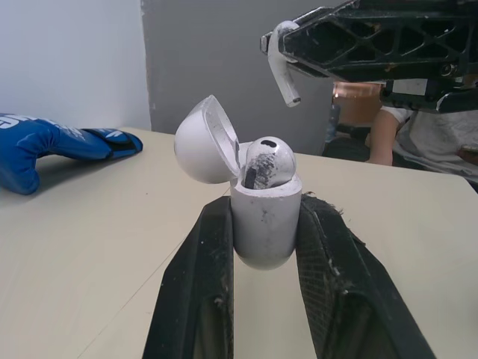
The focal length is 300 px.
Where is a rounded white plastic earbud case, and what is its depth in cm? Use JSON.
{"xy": [211, 156], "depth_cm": 7.7}
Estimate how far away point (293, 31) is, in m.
0.093
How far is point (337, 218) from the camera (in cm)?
7.6
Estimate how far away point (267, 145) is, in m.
0.081
